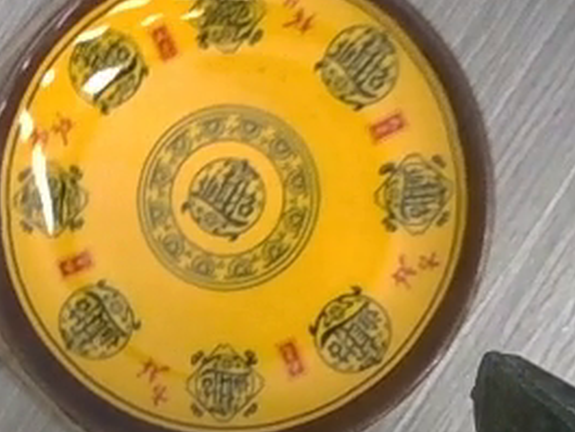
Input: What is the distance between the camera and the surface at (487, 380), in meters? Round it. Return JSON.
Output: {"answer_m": 0.15}
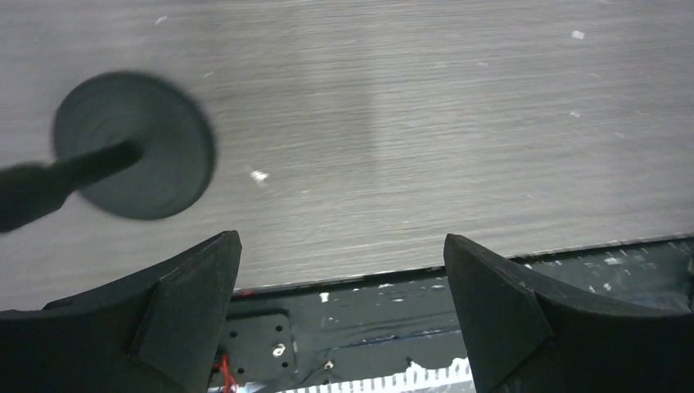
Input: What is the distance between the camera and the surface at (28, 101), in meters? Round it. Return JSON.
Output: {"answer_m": 0.25}
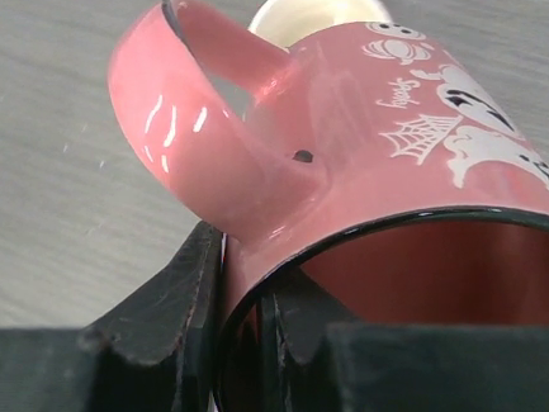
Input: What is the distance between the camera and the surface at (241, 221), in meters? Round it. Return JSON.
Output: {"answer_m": 0.10}
